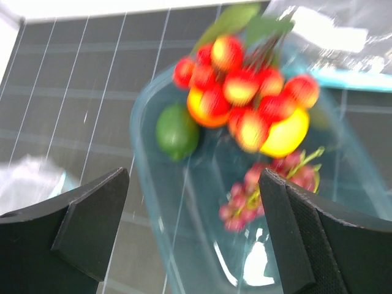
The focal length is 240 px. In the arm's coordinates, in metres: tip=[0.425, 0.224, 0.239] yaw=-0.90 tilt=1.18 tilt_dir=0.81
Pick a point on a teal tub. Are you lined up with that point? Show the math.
Teal tub: pixel (137, 153)
Where the gripper would land if it went straight down: (239, 196)
Gap right in the image ~ -0.133 m
Gap up in the image ~ 0.059 m
Image right, in the arm's axes = (cos(yaw), sin(yaw)) = (cos(-0.90), sin(-0.90)) = (0.622, -0.783)
Image up, in the arm's axes = (-sin(yaw), cos(yaw)) = (0.783, 0.622)
Move = gap right * image right + gap up * image up = -0.133 * (0.622, -0.783) + 0.059 * (0.783, 0.622) = (-0.037, 0.141) m
Target = tip + move = (0.425, 0.224) + (-0.037, 0.141) = (0.388, 0.365) m
Distance to move = sqrt((-0.037)**2 + 0.141**2) = 0.146 m
Lined up (within 0.02 m)? 0.146 >= 0.02, so no
